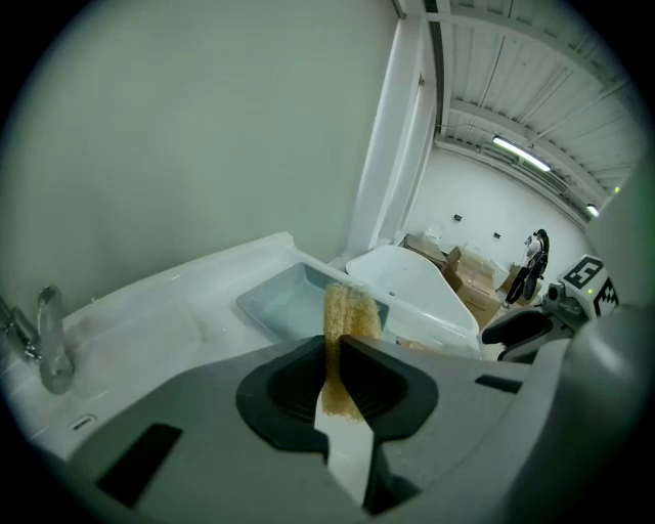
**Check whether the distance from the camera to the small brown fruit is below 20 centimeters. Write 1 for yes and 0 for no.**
Not in frame

**please estimate depth for the yellow sponge
Measure in cm. Leave out the unit.**
12.1

**Okay, the spot at [363, 318] versus the spot at [358, 198]: which one's closer to the camera?**
spot at [363, 318]

